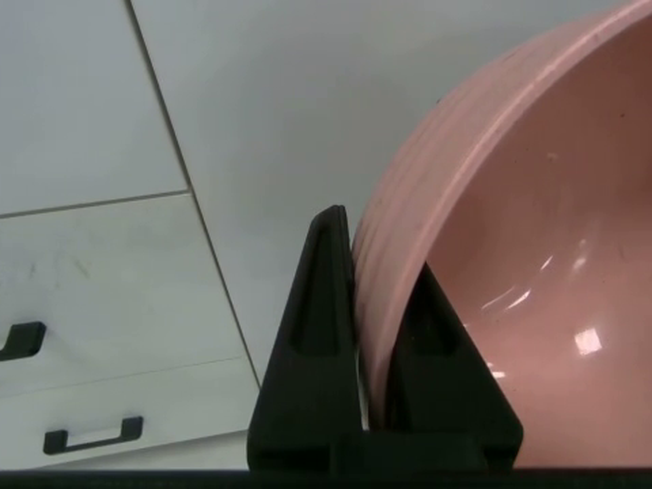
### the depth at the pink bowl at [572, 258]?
164 mm

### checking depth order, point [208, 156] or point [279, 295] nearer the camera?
point [208, 156]

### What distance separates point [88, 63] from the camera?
152 mm

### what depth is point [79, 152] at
176 mm

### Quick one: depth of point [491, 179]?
141 mm

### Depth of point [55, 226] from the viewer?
204 mm

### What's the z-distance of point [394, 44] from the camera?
172 mm

